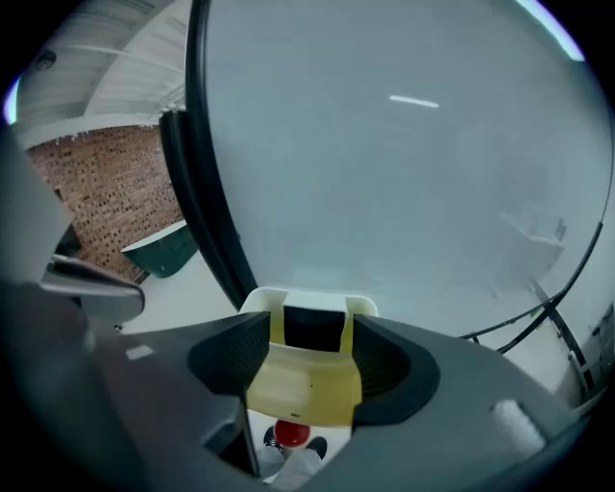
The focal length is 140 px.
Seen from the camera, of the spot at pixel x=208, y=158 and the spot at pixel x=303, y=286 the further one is the spot at pixel x=303, y=286.
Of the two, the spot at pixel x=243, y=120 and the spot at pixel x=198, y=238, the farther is the spot at pixel x=198, y=238.
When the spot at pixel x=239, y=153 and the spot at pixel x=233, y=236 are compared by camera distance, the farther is the spot at pixel x=233, y=236.
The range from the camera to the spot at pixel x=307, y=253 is 10.9 centimeters.
